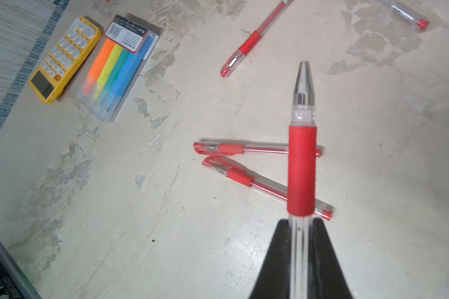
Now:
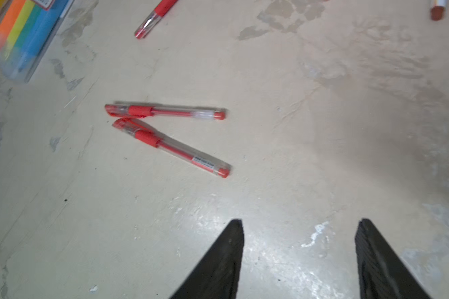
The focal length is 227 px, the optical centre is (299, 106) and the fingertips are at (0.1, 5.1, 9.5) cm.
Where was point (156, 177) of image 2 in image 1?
[249, 217]
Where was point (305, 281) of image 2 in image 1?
out of view
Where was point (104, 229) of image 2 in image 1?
[195, 274]
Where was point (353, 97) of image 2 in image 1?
out of view
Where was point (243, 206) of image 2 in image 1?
[352, 253]
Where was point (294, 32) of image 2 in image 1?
[391, 65]
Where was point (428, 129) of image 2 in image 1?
out of view
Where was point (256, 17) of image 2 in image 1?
[345, 51]
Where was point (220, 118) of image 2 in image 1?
[318, 156]
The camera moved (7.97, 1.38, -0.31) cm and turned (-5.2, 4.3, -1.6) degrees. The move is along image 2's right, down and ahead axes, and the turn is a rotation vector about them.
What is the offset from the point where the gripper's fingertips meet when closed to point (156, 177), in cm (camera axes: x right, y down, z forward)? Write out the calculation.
Match in image 1: (249, 217)
Lens distortion: small
Corrected for the turn = (249, 217) rotated by (5.2, -4.3, 1.6) degrees = (230, 193)
Parallax in x = 230 − 156 = 74 px
Pixels from centre = 230 − 299 = -69 px
Depth = (focal length × move right − pixels from centre × move ahead) / parallax = (227 × 7.97 − (-69) × (-0.31)) / 74 = (1809.19 − 21.39) / 74 = 1787.8 / 74 = 24.2 cm
Right of the camera ≈ -15.3 cm
Down from the camera ≈ 7.0 cm
From the fingertips = (right, down, depth) − fingertips = (-15.3, 7.0, 24.2) − (0.1, 5.1, 9.5) = (-15.4, 1.9, 14.7) cm
Would the fingertips close on that exact spot? no
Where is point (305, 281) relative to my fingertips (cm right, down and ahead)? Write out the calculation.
Match in image 1: out of view, so can't triangulate
Depth ≈ 18.9 cm
Right of the camera ≈ 0.5 cm
Down from the camera ≈ 13.5 cm
From the fingertips = (right, down, depth) − fingertips = (0.5, 13.5, 18.9) − (0.1, 5.1, 9.5) = (0.4, 8.4, 9.4) cm
Would the fingertips close on that exact spot? no
